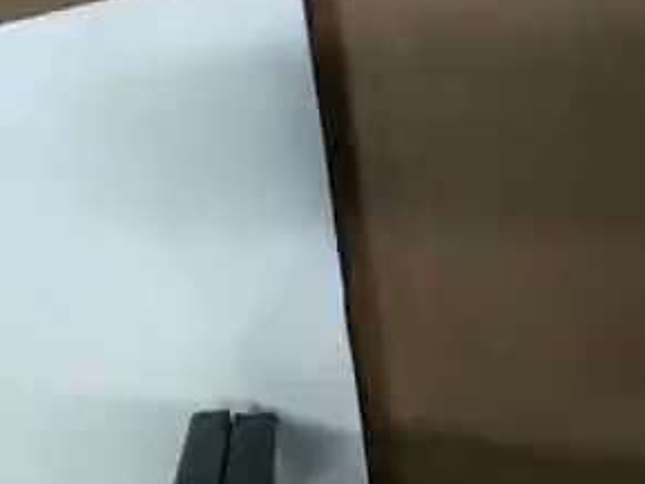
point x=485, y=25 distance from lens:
0.122 m.
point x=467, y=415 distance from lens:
0.141 m.
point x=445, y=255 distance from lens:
0.136 m.
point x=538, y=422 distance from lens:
0.133 m.
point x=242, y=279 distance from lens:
0.161 m.
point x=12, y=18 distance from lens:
0.190 m.
